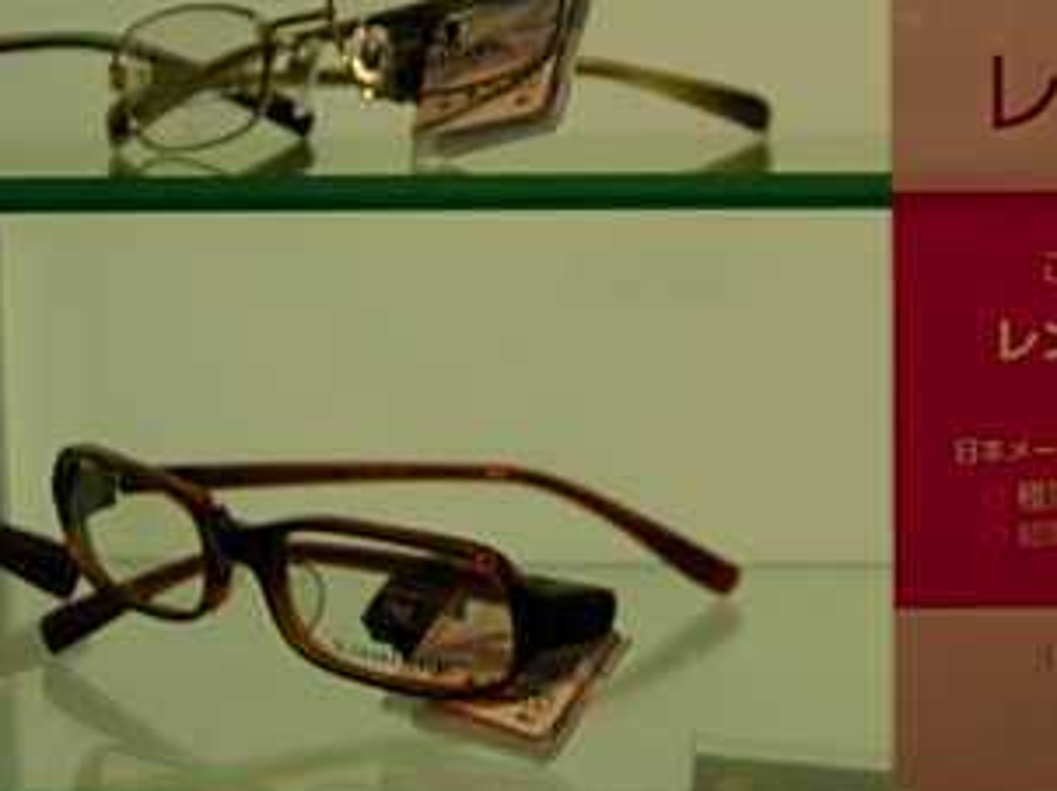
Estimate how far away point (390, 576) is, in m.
0.537
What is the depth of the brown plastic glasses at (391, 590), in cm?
56.5
